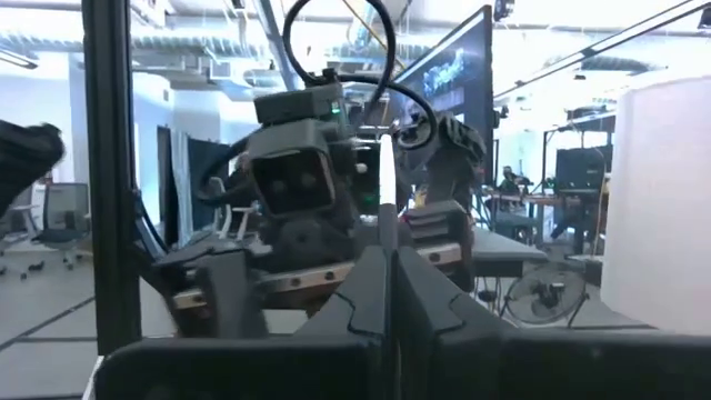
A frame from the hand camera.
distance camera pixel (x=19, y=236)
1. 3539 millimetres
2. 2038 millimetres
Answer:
1
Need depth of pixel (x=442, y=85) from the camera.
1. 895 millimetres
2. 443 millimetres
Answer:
1
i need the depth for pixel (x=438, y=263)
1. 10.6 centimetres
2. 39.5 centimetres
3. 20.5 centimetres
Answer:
3
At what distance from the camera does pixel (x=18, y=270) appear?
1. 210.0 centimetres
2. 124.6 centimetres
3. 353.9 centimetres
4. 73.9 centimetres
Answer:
3
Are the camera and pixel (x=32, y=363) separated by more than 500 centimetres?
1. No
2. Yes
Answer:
1
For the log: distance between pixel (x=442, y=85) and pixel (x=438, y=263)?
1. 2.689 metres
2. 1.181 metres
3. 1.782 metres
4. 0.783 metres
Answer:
4
